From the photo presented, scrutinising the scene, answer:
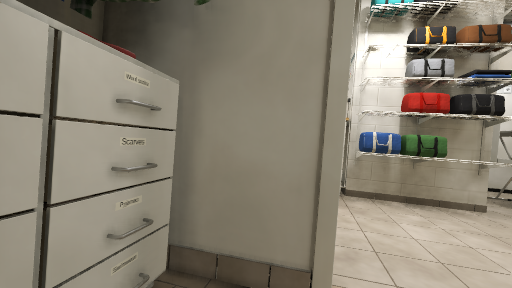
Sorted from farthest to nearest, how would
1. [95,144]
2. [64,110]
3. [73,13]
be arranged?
1. [73,13]
2. [95,144]
3. [64,110]

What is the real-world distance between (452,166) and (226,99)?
2.568 metres

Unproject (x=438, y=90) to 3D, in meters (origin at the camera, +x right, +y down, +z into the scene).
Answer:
(1.857, -0.545, 2.335)

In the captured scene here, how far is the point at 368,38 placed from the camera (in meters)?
2.484

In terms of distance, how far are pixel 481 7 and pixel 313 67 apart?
271.9cm

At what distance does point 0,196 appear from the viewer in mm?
345

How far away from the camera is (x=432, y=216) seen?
1.971 m

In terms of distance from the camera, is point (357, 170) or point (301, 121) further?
point (357, 170)

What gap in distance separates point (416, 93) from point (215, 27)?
6.900 ft

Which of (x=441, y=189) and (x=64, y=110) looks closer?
(x=64, y=110)

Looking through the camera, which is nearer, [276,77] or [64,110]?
[64,110]

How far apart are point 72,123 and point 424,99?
2553 mm

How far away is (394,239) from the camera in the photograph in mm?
1390

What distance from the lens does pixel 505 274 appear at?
42.12 inches

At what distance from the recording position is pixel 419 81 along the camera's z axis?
2202 millimetres

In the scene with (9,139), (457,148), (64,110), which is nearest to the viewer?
(9,139)

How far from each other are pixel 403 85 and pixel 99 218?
2751mm

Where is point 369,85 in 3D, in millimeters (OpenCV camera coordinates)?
(1221, -629, 2468)

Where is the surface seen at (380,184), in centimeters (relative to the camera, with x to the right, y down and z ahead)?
(133.1, 43.3, 245.3)

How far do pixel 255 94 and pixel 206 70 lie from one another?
21.7 cm

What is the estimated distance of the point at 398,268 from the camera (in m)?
1.049

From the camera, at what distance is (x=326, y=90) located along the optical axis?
0.777 metres

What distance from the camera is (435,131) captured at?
233.9cm
